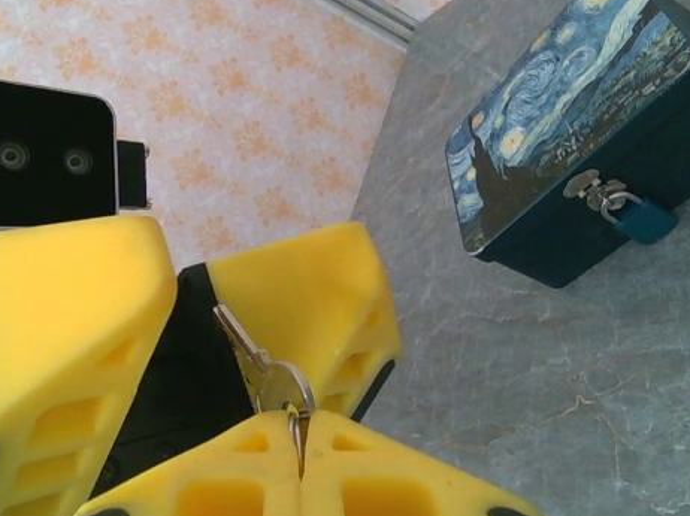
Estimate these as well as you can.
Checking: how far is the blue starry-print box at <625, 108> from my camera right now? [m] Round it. Approximately 0.30 meters.
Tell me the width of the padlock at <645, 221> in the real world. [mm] I'd estimate 24 millimeters.
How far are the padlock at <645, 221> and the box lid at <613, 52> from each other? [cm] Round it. I'd say 10 centimeters.
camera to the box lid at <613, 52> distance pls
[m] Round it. 0.33 meters, roughly.
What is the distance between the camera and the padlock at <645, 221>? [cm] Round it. Close to 34 centimeters.
